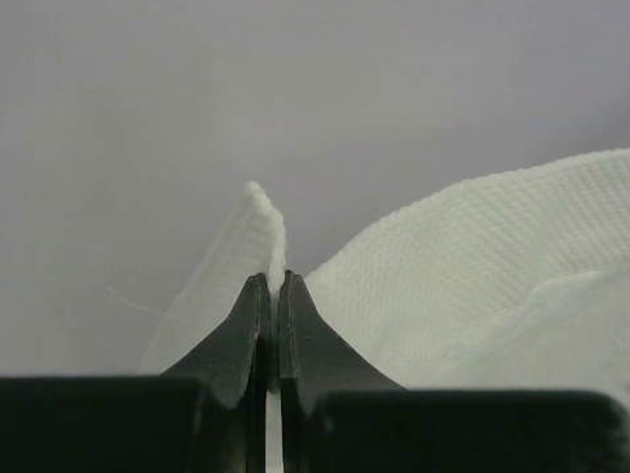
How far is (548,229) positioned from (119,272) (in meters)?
0.250

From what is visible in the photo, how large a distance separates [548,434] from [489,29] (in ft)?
1.005

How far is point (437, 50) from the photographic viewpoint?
0.293 metres

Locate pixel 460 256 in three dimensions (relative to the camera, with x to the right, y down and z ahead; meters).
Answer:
(0.062, 0.009, 0.225)

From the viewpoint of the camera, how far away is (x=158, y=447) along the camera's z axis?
0.031m

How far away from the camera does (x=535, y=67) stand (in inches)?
13.15

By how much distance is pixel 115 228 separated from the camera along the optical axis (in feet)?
0.977

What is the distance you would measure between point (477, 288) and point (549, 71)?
0.185m

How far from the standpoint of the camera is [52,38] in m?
0.208

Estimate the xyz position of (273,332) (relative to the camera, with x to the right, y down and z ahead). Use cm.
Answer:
(-0.9, 2.0, 10.8)

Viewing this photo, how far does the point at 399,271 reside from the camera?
208 mm

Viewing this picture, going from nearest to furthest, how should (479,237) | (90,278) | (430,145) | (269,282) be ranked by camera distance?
(269,282), (479,237), (90,278), (430,145)

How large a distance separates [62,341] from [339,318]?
0.842ft

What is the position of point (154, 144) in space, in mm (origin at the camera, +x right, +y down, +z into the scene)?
(-85, -49, 266)

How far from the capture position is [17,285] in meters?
0.301

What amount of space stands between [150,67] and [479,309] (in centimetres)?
19.1

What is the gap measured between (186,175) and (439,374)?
0.171 meters

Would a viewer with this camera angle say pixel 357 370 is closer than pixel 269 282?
Yes

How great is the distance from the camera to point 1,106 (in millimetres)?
220

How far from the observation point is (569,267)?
25.6cm

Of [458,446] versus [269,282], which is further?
[269,282]

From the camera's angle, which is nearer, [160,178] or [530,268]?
[530,268]

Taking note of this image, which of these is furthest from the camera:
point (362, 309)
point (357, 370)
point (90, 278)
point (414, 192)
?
point (414, 192)
